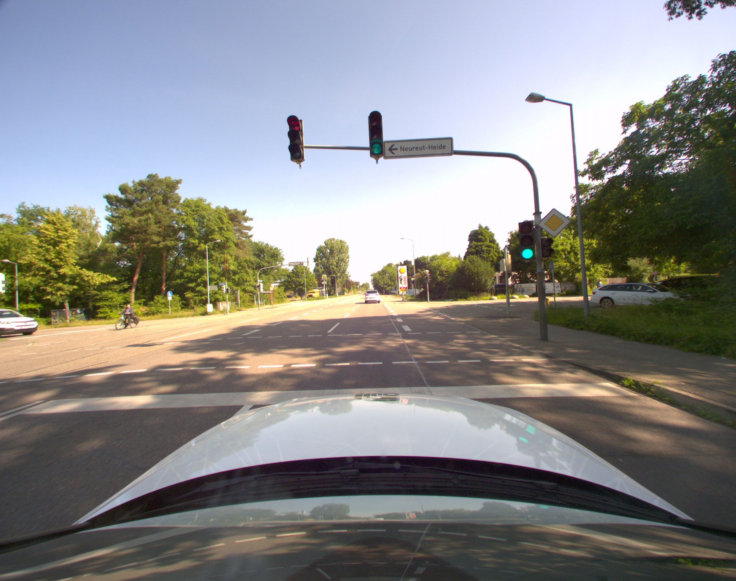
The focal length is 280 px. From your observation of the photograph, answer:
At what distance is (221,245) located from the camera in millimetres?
37766

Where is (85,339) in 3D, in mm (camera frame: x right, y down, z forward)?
(-14151, 2445, 13562)

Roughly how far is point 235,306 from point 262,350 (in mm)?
34989

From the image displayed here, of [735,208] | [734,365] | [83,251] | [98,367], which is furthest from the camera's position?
[83,251]

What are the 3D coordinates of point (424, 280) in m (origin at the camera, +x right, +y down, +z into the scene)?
(6.66, -1.11, 35.66)

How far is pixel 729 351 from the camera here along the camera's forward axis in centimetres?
554

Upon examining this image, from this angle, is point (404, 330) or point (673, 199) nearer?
point (404, 330)

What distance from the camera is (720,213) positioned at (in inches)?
405

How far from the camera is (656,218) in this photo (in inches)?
495

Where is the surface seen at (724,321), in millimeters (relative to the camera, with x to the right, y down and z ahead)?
(7952, 728, 6238)

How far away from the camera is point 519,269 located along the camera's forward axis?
34.0 metres

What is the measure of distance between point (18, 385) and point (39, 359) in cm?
467

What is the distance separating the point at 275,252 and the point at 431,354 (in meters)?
59.8

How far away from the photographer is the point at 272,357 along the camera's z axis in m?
6.77

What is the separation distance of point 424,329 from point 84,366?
9.93 metres

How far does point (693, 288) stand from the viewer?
9.72 m

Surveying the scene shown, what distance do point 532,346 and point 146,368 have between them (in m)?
9.22

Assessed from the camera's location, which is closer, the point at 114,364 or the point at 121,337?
the point at 114,364

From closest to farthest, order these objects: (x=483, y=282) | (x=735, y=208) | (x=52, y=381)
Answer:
(x=52, y=381), (x=735, y=208), (x=483, y=282)

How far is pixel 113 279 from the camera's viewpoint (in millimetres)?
28644

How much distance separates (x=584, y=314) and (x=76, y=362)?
16200 millimetres

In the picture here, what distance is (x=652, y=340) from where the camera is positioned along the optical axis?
23.9ft

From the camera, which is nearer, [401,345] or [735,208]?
[401,345]
